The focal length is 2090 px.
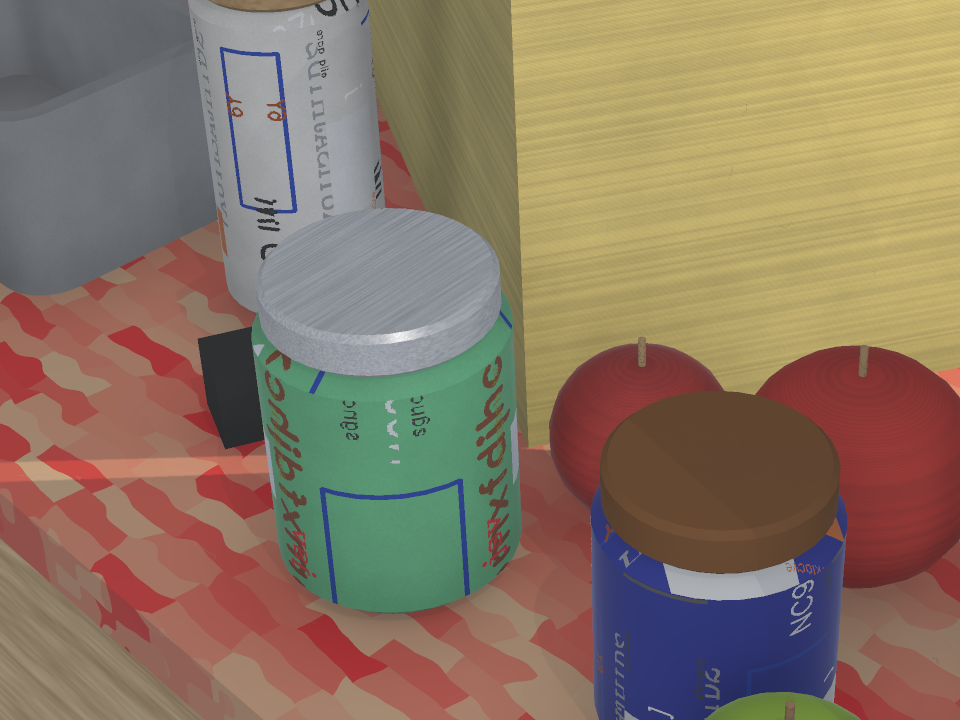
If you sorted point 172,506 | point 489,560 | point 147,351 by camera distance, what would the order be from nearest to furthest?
1. point 489,560
2. point 172,506
3. point 147,351

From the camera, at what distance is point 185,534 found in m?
0.703

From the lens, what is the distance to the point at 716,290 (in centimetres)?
71.4

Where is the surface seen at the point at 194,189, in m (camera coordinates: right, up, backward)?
(-0.116, 0.069, -0.851)

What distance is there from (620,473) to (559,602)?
111 mm

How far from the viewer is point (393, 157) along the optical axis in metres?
0.902

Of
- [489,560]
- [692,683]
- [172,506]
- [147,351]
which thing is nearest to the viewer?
[692,683]

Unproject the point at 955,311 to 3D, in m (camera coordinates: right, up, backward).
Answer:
(0.169, 0.017, -0.744)

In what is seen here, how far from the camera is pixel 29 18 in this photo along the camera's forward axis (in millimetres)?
951

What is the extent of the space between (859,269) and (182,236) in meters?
0.287

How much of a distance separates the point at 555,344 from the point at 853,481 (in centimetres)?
13.0

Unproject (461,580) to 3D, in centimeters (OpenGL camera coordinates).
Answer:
(-0.6, -6.9, -65.8)

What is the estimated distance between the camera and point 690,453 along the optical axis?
0.573 m

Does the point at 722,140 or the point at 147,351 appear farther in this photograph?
the point at 147,351

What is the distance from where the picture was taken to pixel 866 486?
0.621m

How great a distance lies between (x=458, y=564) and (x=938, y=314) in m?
0.208

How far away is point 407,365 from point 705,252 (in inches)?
5.56

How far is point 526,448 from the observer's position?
733 millimetres

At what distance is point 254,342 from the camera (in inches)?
25.04

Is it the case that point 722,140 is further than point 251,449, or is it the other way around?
point 251,449

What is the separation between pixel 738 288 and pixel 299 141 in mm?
166

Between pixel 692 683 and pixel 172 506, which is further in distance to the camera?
pixel 172 506

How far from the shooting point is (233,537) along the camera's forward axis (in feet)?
2.298
